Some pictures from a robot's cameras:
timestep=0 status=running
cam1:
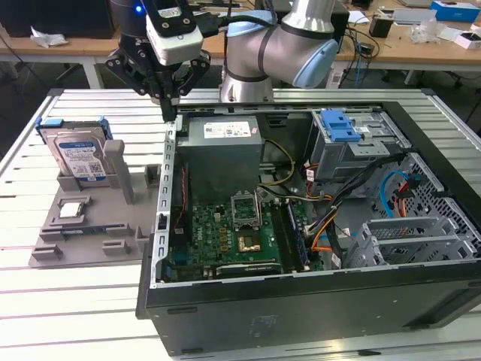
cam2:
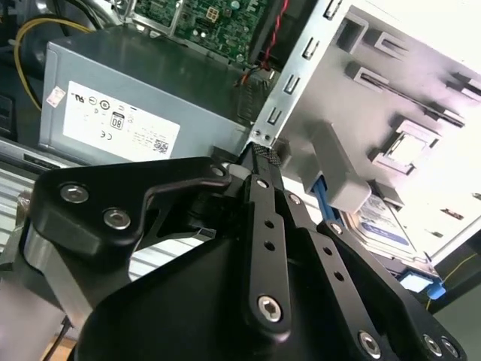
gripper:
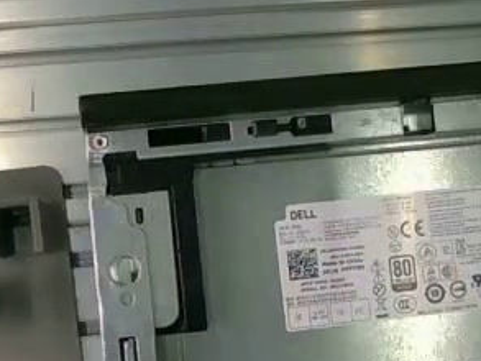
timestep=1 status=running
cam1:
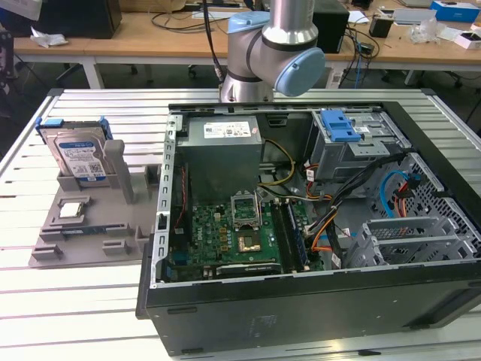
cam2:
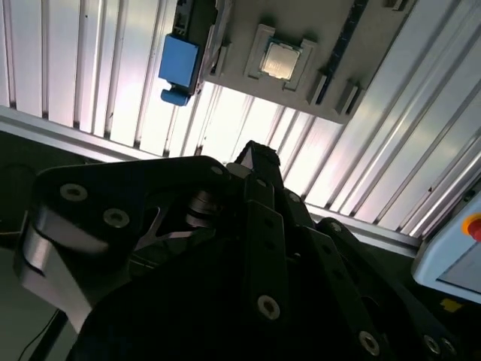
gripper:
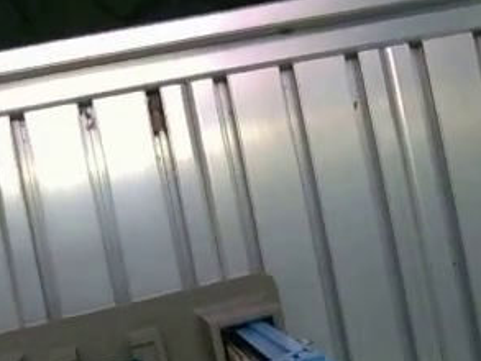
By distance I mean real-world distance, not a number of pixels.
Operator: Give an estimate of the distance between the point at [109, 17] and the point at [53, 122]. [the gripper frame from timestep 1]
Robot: They're about 892 mm apart.
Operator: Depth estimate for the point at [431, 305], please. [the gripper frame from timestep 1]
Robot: The point at [431, 305] sits about 406 mm away.
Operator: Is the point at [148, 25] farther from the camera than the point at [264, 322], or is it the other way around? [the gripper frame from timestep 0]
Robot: The point at [148, 25], I'd say.
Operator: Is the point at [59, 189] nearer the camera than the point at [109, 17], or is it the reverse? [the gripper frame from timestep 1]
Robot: The nearer one is the point at [59, 189].
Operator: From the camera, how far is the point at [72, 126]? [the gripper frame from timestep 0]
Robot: Close to 374 mm.
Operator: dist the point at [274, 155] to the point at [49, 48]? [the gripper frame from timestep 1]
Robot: Looks like 145 mm.
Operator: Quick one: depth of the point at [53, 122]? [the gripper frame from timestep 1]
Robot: The camera is 368 mm from the point at [53, 122].
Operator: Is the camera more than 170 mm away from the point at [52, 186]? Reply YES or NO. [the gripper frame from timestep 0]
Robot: YES
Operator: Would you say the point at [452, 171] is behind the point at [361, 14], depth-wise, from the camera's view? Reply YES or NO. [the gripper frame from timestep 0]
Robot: NO
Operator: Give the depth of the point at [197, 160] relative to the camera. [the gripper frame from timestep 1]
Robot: About 385 mm from the camera.
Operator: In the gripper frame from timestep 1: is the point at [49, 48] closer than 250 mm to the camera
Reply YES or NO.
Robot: NO
